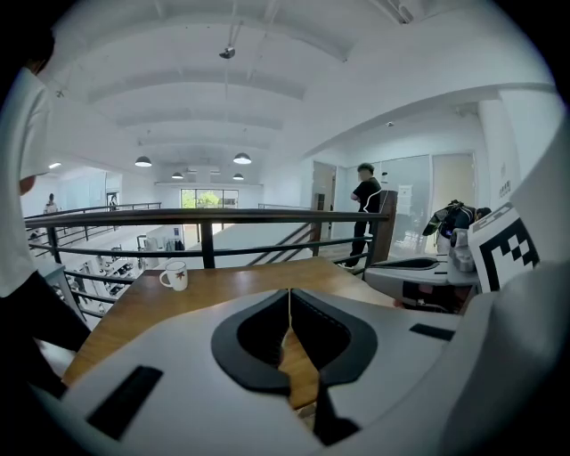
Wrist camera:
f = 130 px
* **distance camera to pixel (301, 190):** 137.4 in.
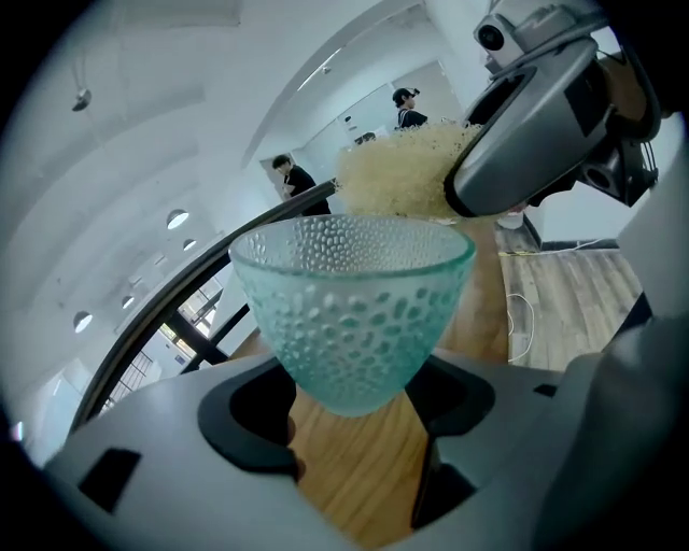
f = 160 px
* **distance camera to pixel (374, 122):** 107.7 in.
